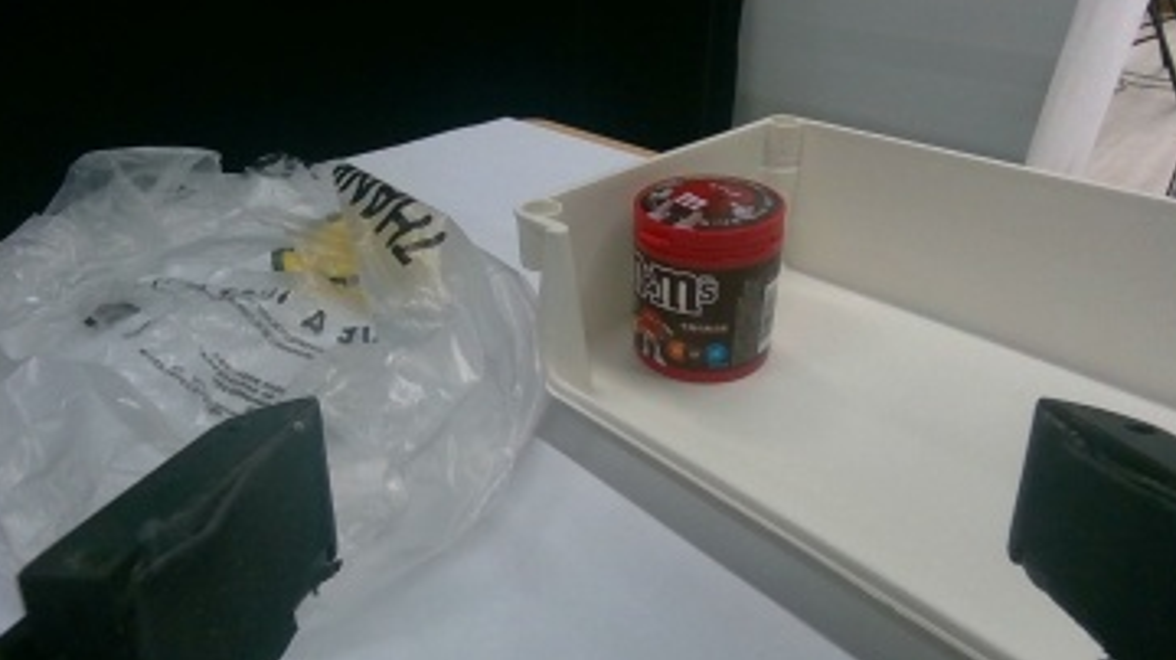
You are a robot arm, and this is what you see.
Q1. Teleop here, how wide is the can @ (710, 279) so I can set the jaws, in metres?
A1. 0.059 m.

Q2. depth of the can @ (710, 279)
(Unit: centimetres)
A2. 28.8 cm.

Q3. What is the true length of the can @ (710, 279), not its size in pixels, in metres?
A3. 0.090 m.

